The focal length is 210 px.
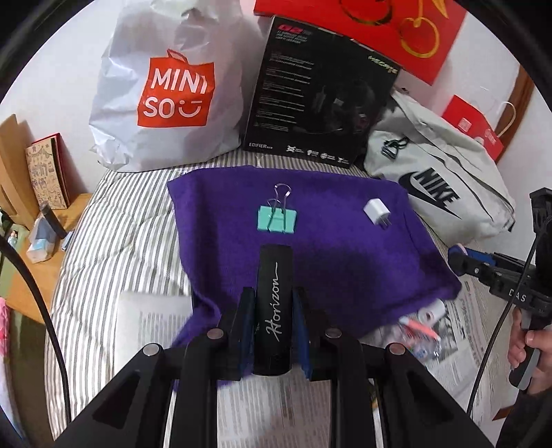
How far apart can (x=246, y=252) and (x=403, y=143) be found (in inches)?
13.54

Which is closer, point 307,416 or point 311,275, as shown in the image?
point 307,416

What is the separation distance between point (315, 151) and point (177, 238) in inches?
10.59

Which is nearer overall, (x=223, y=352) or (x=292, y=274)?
(x=223, y=352)

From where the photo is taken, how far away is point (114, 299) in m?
0.157

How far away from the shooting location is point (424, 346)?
19.4 cm

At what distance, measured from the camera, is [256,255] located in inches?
8.56

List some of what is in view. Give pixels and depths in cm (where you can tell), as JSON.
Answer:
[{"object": "purple cloth", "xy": [345, 248], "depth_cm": 25.1}, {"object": "black headset box", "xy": [317, 100], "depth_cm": 26.4}, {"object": "wooden shelf", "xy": [22, 178]}, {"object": "teal binder clip", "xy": [277, 219], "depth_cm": 23.6}, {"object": "white Miniso bag", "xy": [166, 93], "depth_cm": 16.5}, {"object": "grey Nike bag", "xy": [442, 193], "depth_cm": 28.5}]

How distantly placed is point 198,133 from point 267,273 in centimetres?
20.3

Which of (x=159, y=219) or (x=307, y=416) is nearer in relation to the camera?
(x=307, y=416)

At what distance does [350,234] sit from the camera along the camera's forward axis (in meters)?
0.267

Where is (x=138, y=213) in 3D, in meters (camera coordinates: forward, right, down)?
(0.220, -0.164, -0.031)

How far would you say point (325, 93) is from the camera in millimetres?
253

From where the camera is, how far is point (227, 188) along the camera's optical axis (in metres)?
0.241

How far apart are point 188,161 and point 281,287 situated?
237mm

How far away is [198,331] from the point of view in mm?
130

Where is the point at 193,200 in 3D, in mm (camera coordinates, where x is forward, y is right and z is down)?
(206, -82, -40)

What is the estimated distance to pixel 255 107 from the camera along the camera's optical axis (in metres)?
0.268
